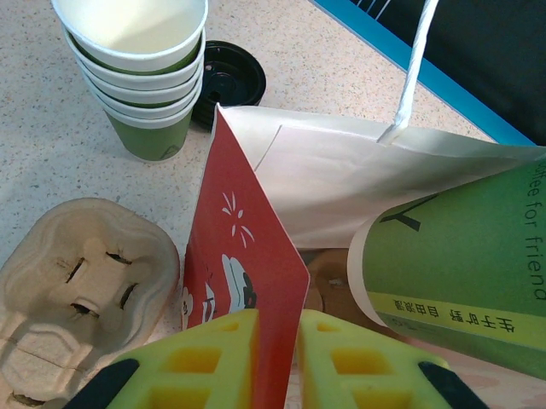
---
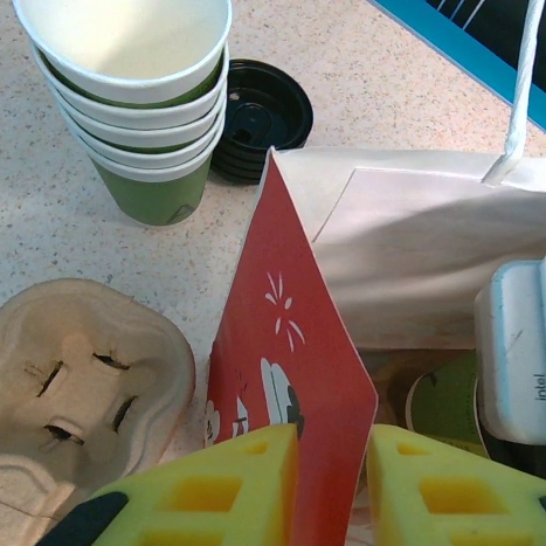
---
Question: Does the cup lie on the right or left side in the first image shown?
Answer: Left.

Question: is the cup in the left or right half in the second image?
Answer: Left.

